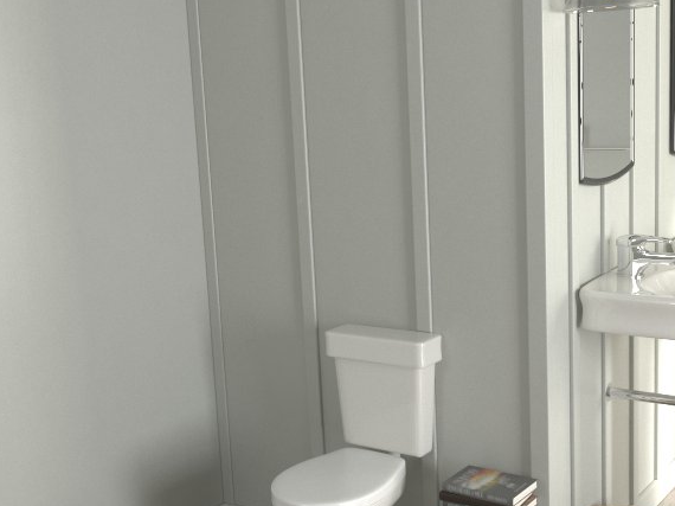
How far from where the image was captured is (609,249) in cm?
312

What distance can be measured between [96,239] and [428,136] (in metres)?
1.00

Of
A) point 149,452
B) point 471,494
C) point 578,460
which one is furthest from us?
point 149,452

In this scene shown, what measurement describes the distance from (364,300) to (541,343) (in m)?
0.56

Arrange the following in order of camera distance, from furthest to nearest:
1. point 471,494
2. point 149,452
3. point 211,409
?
1. point 211,409
2. point 149,452
3. point 471,494

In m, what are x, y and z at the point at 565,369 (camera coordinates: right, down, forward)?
(0.62, 0.32, 2.93)

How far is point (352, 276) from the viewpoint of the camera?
3.12 metres

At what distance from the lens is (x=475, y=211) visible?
2857mm

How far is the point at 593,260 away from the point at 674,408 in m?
1.01

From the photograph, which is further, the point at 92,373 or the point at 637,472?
the point at 637,472

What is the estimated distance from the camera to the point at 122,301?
10.2 feet

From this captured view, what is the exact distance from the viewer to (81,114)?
2.95m

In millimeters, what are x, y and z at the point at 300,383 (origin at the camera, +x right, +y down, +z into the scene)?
(-119, 412, 3300)

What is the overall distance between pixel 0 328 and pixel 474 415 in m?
1.33

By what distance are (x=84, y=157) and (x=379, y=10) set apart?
93 cm

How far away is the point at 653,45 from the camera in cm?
337

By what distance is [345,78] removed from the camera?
119 inches

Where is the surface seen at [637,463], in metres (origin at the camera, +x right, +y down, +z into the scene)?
(0.97, 0.68, 3.45)

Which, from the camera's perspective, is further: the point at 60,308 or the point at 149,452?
the point at 149,452

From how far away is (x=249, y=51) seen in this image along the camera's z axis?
319cm

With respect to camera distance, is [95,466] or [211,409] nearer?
[95,466]

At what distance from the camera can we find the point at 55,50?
286cm

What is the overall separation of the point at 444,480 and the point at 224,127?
4.17 ft
